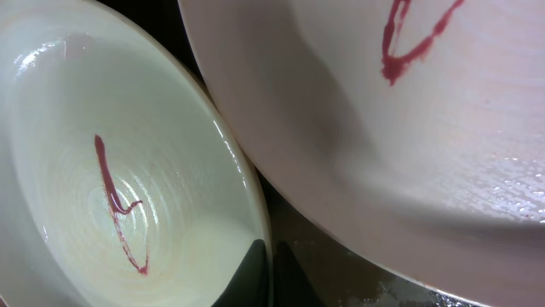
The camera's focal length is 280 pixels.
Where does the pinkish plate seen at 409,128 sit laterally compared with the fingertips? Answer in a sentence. It comes to 4.5 centimetres to the right.
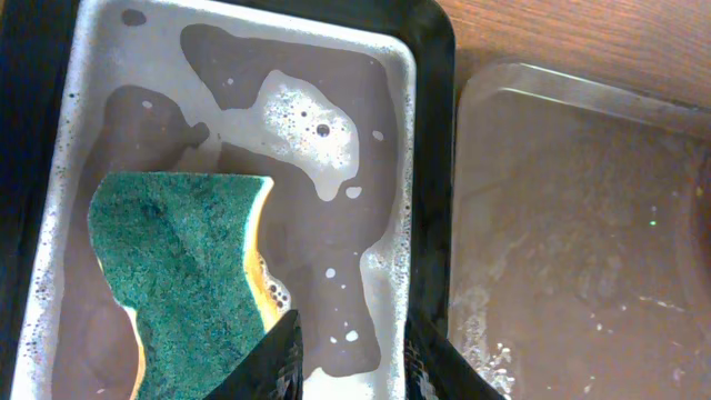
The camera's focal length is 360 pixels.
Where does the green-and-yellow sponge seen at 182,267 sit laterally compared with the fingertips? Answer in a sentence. It comes to 7.3 centimetres to the left.
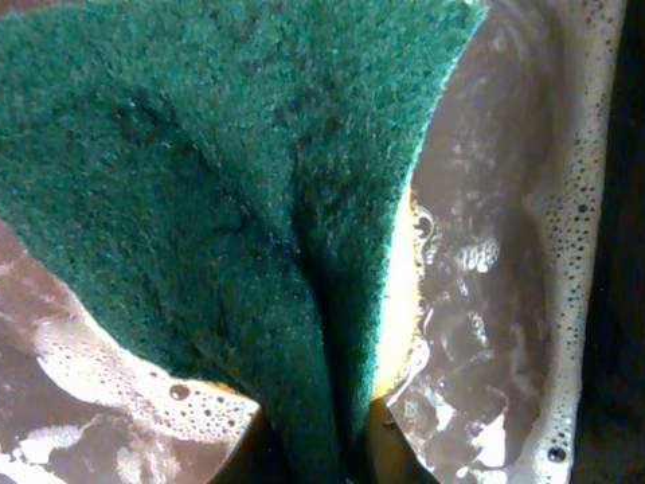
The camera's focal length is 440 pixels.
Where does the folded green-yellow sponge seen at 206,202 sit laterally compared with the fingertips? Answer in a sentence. It comes to 2.5 centimetres to the left.
